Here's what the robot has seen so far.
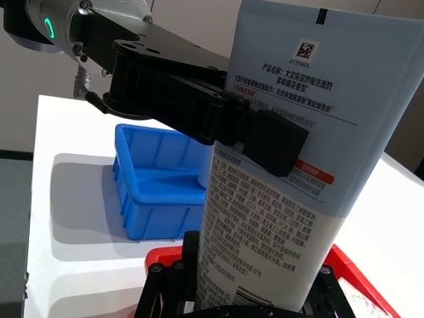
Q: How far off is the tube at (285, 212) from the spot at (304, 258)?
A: ~0.8 inches
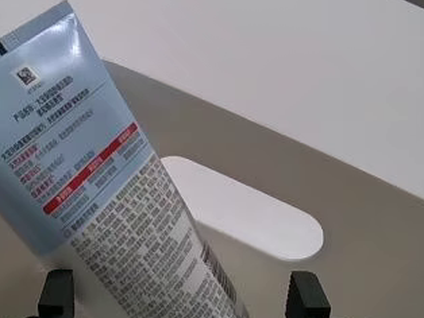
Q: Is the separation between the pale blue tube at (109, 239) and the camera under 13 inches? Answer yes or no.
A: yes
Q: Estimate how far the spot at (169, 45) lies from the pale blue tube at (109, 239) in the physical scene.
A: They're about 13.1 inches apart.
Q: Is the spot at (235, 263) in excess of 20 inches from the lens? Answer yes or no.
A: no
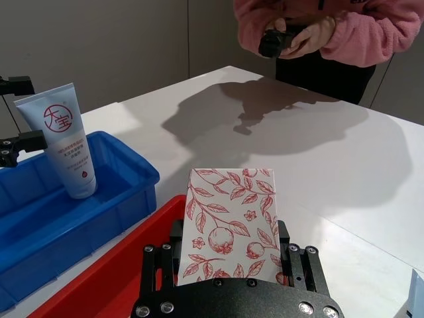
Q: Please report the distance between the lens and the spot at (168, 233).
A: Somewhere near 13.1 inches.
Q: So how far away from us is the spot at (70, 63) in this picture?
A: 46.9 inches or so.
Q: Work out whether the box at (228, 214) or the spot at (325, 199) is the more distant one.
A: The farther one is the spot at (325, 199).
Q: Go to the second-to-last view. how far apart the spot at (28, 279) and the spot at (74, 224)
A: Somewhere around 4.4 inches.
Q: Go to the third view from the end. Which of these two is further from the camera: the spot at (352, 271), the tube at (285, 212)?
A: I'd go with the spot at (352, 271).
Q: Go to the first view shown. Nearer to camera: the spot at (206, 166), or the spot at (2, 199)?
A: The closer one is the spot at (206, 166).
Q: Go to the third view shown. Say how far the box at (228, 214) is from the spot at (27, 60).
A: Best guess: 51.9 inches.
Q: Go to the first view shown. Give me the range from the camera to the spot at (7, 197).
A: Roughly 48.5 inches from the viewpoint.
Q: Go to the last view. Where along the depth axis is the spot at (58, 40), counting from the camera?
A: Roughly 44.3 inches.
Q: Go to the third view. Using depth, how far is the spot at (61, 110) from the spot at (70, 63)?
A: I get 40.8 inches.
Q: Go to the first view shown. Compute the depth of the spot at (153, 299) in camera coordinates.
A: That's 5.3 inches.
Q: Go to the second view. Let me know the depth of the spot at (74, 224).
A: I'd say 6.2 inches.
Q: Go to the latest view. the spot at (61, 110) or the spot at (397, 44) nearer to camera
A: the spot at (61, 110)
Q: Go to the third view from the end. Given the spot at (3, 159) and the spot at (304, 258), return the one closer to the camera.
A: The spot at (304, 258) is closer.
